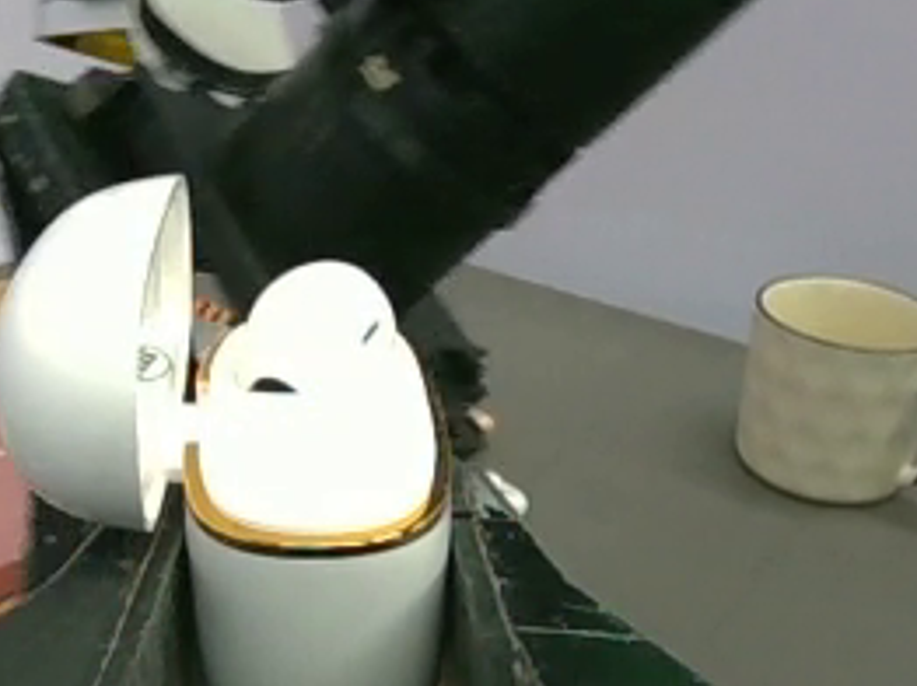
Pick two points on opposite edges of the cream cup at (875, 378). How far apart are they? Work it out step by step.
Real size ≈ 11.1 cm
Opposite edges: (857, 505), (888, 287)
Apparent size = √((888 - 857)² + (505 - 287)²) = 220 px
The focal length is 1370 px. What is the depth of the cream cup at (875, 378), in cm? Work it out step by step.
Depth = focal length × real size / apparent size = 1370 × 11.1 / 220 = 69.1 cm
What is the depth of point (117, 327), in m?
0.107
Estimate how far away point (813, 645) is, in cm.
56.1
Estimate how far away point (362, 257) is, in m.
0.277
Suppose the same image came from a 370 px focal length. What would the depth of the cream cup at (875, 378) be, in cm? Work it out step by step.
Depth = focal length × real size / apparent size = 370 × 11.1 / 220 = 18.7 cm
